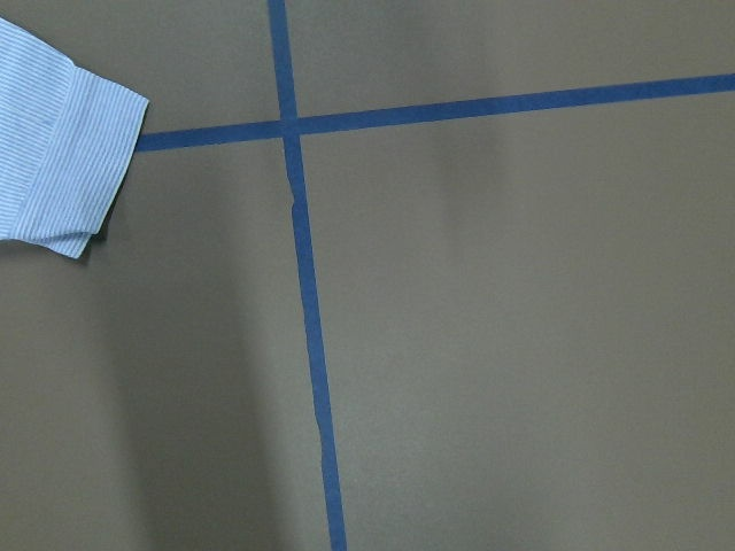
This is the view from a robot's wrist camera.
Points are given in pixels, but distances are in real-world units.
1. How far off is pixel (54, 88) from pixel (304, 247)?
16.8 cm
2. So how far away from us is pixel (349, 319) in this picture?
32.6 cm
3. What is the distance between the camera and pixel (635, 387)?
33.9 cm
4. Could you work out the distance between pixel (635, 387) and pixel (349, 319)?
18.8 cm
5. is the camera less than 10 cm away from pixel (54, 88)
no
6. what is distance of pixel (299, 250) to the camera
32.0 cm
